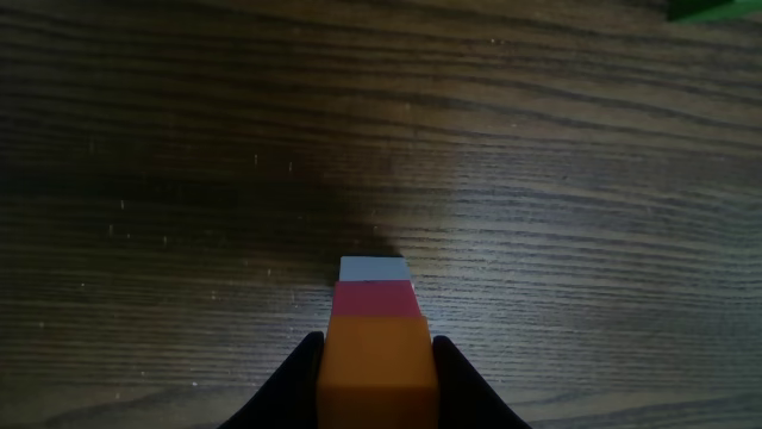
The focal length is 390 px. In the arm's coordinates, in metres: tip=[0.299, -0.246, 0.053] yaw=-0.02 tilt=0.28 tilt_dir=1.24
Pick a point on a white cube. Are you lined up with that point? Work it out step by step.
White cube: at (372, 268)
Spot straight below the gripper: (374, 357)
Offset right in the image ≈ 0.002 m
Offset up in the image ≈ 0.006 m
Image right, in the arm's axes = (cos(yaw), sin(yaw)) = (cos(-0.02), sin(-0.02)) = (1.000, -0.020)
Image up, in the arm's axes = (-sin(yaw), cos(yaw)) = (0.020, 1.000)
Move = offset right × image right + offset up × image up = 0.002 × (1.000, -0.020) + 0.006 × (0.020, 1.000) = (0.002, 0.006) m
New position = tip + move = (0.299, -0.246) + (0.002, 0.006) = (0.301, -0.240) m
Length of the move = √(0.002² + 0.006²) = 0.006 m
Lined up (within 0.02 m)? 0.006 < 0.02, so yes
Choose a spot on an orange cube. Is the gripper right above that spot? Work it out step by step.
Orange cube: at (372, 350)
Spot straight below the gripper: (374, 357)
Offset right in the image ≈ -0.001 m
Offset up in the image ≈ 0.006 m
Image right, in the arm's axes = (cos(yaw), sin(yaw)) = (cos(-0.02), sin(-0.02)) = (1.000, -0.020)
Image up, in the arm's axes = (-sin(yaw), cos(yaw)) = (0.020, 1.000)
Move = offset right × image right + offset up × image up = -0.001 × (1.000, -0.020) + 0.006 × (0.020, 1.000) = (-0.001, 0.006) m
New position = tip + move = (0.299, -0.246) + (-0.001, 0.006) = (0.298, -0.240) m
Length of the move = √((-0.001)² + 0.006²) = 0.006 m
Lined up (within 0.02 m)? 0.006 < 0.02, so yes
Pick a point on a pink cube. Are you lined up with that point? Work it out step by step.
Pink cube: at (378, 299)
Spot straight below the gripper: (374, 357)
Offset right in the image ≈ 0.003 m
Offset up in the image ≈ 0.005 m
Image right, in the arm's axes = (cos(yaw), sin(yaw)) = (cos(-0.02), sin(-0.02)) = (1.000, -0.020)
Image up, in the arm's axes = (-sin(yaw), cos(yaw)) = (0.020, 1.000)
Move = offset right × image right + offset up × image up = 0.003 × (1.000, -0.020) + 0.005 × (0.020, 1.000) = (0.003, 0.005) m
New position = tip + move = (0.299, -0.246) + (0.003, 0.005) = (0.302, -0.241) m
Length of the move = √(0.003² + 0.005²) = 0.006 m
Lined up (within 0.02 m)? 0.006 < 0.02, so yes
